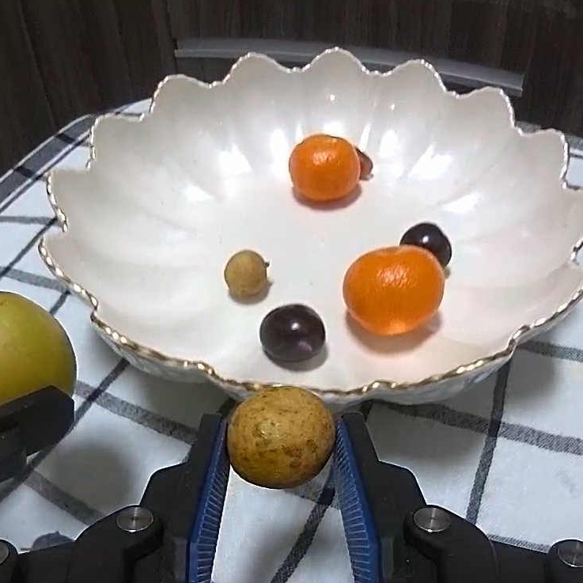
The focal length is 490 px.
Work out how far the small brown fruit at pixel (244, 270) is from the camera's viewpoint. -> Approximately 24.1 cm
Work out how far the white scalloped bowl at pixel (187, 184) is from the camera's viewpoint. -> Approximately 31.6 cm
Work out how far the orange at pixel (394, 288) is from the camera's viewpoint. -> Approximately 20.5 cm
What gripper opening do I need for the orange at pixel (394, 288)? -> Approximately 4.5 cm
